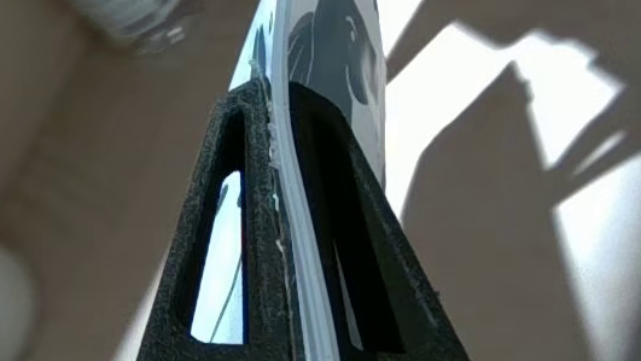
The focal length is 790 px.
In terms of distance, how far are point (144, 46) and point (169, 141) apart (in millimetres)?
65

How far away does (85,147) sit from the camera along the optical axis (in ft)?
1.630

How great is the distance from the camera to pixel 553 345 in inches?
12.52

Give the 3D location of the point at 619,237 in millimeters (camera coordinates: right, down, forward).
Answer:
(116, 22, 331)

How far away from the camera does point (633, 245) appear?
0.332 metres

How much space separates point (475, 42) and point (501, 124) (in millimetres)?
49

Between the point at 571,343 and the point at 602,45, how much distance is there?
135mm

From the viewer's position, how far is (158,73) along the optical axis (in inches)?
19.49

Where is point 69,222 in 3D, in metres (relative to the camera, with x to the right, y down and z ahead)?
(-0.154, 0.026, 0.467)

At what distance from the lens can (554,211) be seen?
0.341 meters

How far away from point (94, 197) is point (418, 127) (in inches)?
8.12

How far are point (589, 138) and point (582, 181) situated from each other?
20 mm

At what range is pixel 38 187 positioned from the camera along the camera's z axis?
19.46 inches

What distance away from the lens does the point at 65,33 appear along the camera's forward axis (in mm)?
519

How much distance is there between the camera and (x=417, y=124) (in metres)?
0.384

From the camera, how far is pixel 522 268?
1.100 ft

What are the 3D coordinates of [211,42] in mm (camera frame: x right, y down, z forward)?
(-68, -86, 479)
